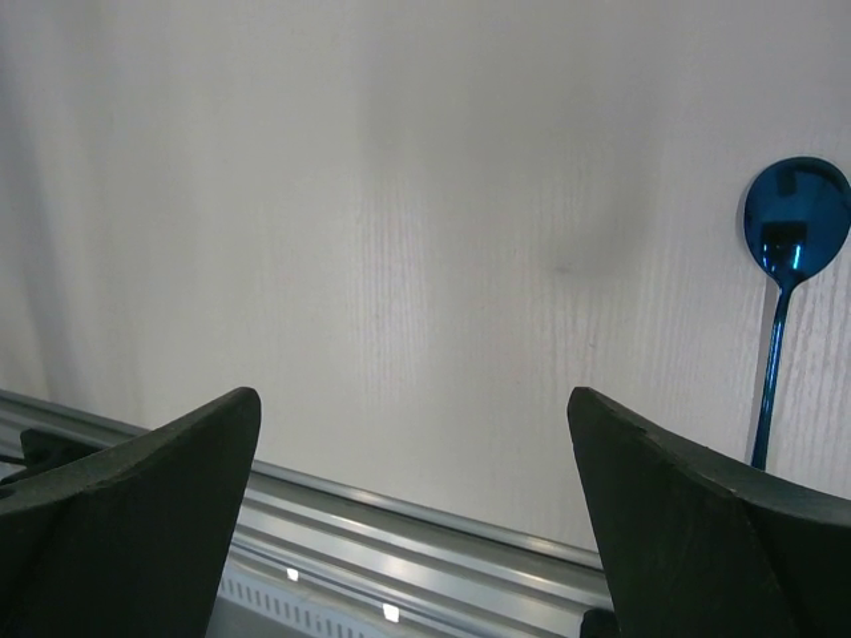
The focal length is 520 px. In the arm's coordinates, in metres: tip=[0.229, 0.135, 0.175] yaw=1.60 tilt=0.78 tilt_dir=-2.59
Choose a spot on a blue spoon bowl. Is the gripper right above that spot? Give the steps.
Blue spoon bowl: at (794, 221)
Where the gripper would land: (544, 304)
Error right in the picture ≈ 0.110 m
Error up in the picture ≈ 0.048 m
Picture right, in the arm's axes = (cos(yaw), sin(yaw)) = (cos(1.60), sin(1.60)) = (-0.029, 1.000)
Picture up, in the arm's axes = (-sin(yaw), cos(yaw)) = (-1.000, -0.029)
Move = error right * picture right + error up * picture up = 0.110 * (-0.029, 1.000) + 0.048 * (-1.000, -0.029) = (-0.051, 0.109) m
Goal = tip + move = (0.229, 0.135) + (-0.051, 0.109) = (0.178, 0.244) m
Distance to move = sqrt((-0.051)^2 + 0.109^2) = 0.120 m
Lined up (within 0.02 m)? 0.120 >= 0.02, so no
